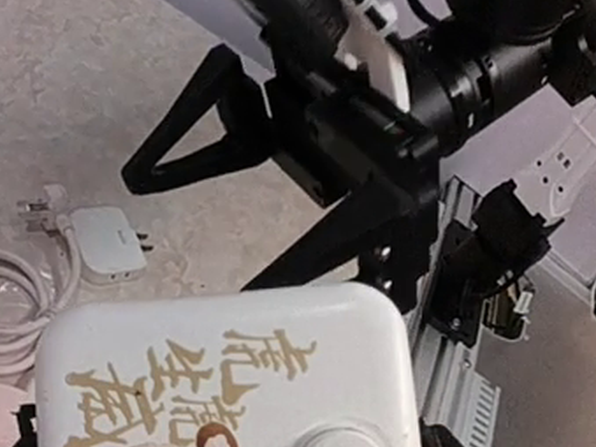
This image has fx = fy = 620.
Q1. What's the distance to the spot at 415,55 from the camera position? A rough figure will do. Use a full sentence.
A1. The image puts the spot at 415,55 at a depth of 252mm.

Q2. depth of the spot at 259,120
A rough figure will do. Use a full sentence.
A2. From the viewpoint of this photo, the spot at 259,120 is 281mm away.

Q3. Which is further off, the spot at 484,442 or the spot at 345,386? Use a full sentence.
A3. Checking the spot at 484,442 against the spot at 345,386, the farther from the camera turns out to be the spot at 484,442.

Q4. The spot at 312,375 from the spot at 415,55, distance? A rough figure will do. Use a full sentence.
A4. The spot at 415,55 lies at a distance from the spot at 312,375 of about 195mm.

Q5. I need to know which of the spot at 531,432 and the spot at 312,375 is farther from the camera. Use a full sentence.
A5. In this photo, of the spot at 531,432 and the spot at 312,375, the more distant one is the spot at 531,432.

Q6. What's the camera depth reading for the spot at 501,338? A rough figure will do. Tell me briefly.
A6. The depth of the spot at 501,338 is 697mm.

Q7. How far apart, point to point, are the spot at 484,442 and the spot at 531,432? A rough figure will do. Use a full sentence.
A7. The Euclidean distance from the spot at 484,442 to the spot at 531,432 measures 84mm.

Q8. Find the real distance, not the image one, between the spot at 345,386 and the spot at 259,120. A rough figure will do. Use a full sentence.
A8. Taking depth into account, the spot at 345,386 and the spot at 259,120 are 209mm apart.

